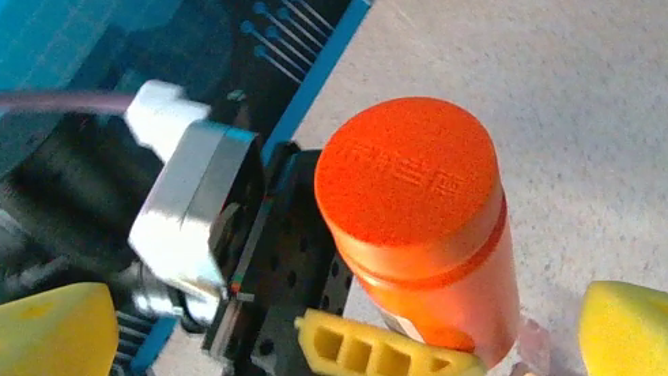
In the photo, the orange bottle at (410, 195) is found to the right of the gripper.
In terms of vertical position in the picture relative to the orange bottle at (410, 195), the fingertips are further down.
